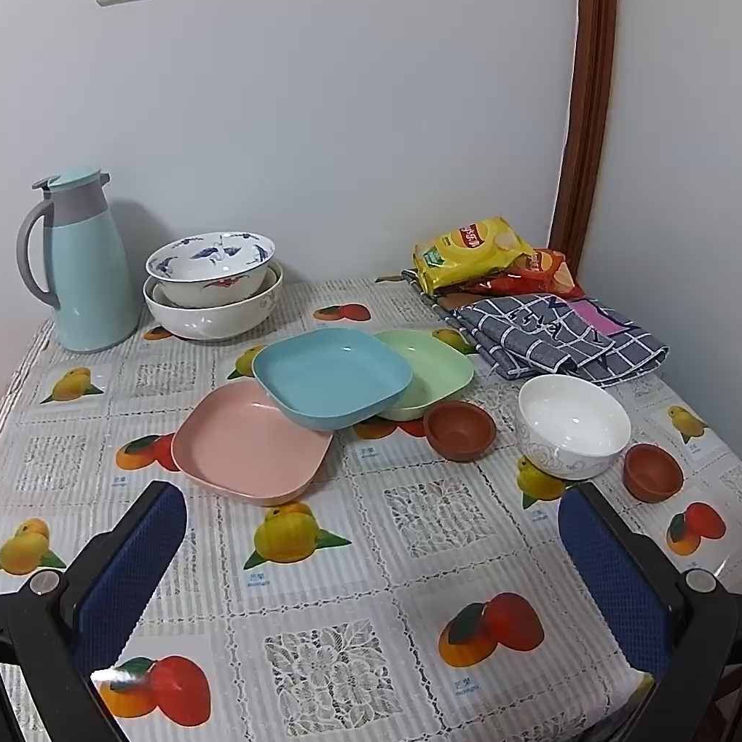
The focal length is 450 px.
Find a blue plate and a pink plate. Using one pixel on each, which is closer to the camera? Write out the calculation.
Blue plate: pixel (330, 379), depth ~ 46.0 cm
Pink plate: pixel (237, 442), depth ~ 41.6 cm
Depths: 41.6 < 46.0
Answer: pink plate
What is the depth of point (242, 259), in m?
0.633
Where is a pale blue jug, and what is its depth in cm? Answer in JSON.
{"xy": [91, 297], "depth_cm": 49.7}
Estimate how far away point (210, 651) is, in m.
0.248
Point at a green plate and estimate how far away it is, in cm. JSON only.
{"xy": [439, 366], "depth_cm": 54.0}
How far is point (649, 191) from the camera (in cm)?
63.8
